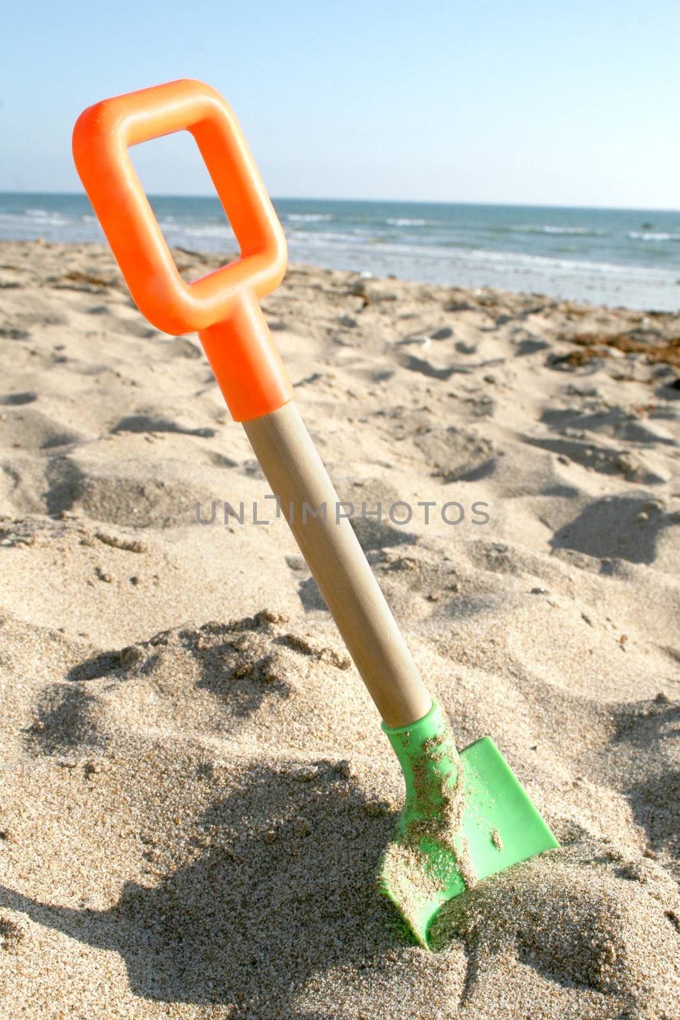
<question>Q: distance between the wooden shaft at x=338, y=563 and the green shovel blade at x=453, y=821? In cm, please.</question>
<answer>16.1</answer>
<question>How far off is the orange plastic handle at x=150, y=248 from the toy shovel at x=257, y=393? In cm, please.</question>
<answer>8.7</answer>
<question>Depth to the wooden shaft, please. In cm, please.</question>
<answer>58.4</answer>
<question>Can you see whether the orange plastic handle or the green shovel blade is farther from the camera?</question>
<answer>green shovel blade</answer>
<question>distance camera the toy shovel
In cm, please.</question>
<answer>56.1</answer>
<question>How far back from the lens is the spot at x=505, y=727? In cm, please.</question>
<answer>77.8</answer>
<question>How far off is the spot at x=297, y=784 from whoever took this picture? In cm, please.</question>
<answer>67.4</answer>
